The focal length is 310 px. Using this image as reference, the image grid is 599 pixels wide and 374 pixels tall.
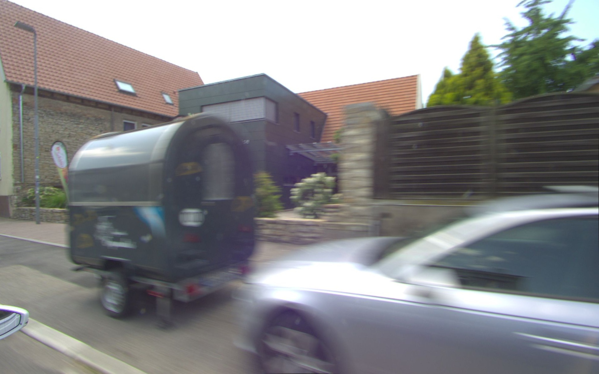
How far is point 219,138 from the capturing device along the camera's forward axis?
3.79 metres

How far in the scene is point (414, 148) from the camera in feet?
20.3

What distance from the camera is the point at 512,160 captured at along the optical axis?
550 cm

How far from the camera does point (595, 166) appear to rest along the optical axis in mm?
5025

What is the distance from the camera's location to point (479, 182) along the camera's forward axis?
5.72 metres

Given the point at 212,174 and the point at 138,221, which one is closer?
the point at 138,221

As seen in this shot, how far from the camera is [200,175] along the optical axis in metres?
3.56

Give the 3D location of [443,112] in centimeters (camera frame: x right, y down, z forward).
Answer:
(280, -150, 597)

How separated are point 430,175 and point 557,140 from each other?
2.07 meters

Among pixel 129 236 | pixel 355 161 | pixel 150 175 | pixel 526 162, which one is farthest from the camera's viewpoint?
pixel 355 161

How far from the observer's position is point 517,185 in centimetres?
549

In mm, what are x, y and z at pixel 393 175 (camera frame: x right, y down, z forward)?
(1973, -347, 6444)

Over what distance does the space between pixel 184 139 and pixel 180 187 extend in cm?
50

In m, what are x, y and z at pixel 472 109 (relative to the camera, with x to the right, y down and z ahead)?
(3.24, -1.50, 5.76)

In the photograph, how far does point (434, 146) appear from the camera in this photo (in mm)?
6039

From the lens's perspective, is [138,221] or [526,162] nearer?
[138,221]

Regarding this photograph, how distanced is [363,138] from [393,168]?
0.90 metres

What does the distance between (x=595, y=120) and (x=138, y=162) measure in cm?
687

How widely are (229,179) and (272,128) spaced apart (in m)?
13.8

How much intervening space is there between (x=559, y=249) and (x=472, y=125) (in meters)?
3.74

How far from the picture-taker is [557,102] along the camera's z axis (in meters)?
5.26

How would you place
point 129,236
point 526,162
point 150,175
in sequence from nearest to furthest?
point 150,175
point 129,236
point 526,162

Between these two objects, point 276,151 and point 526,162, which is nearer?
point 526,162
